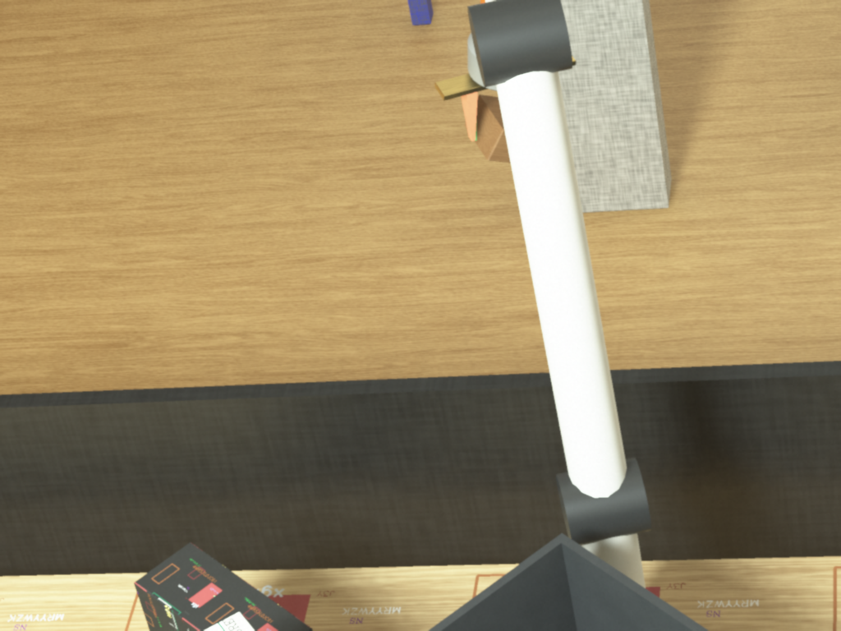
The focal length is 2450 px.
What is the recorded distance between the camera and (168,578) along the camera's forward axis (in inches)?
80.10

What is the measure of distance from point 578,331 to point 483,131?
1.312 feet

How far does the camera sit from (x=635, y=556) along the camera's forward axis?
2057 millimetres

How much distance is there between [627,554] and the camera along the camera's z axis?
2046 millimetres

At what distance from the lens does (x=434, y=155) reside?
392.3 cm

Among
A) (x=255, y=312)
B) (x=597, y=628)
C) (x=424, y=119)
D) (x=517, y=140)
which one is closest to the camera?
(x=517, y=140)

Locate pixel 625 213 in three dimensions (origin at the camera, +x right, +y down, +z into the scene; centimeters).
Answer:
(31.1, -15.5, 371.5)

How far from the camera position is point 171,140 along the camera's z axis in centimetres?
408.8

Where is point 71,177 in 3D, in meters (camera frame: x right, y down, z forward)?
(-0.577, -0.228, 4.050)

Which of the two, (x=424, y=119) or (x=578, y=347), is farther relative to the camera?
(x=424, y=119)

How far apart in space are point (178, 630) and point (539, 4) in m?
0.603

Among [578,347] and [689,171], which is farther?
[689,171]

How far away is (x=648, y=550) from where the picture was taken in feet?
7.695

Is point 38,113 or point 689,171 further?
point 38,113

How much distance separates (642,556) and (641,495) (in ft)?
1.170

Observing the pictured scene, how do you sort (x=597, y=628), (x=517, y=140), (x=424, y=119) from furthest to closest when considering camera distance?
(x=424, y=119)
(x=597, y=628)
(x=517, y=140)

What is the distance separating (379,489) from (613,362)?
3.759ft

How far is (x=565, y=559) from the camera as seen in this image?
1.966 meters

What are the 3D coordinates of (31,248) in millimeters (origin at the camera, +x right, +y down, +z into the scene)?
(-621, -107, 3906)

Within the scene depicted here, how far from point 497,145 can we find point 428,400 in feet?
0.801

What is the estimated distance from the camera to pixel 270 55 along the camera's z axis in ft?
13.949

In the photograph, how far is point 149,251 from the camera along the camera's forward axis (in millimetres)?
3845

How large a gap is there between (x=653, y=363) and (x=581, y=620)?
4.753 ft
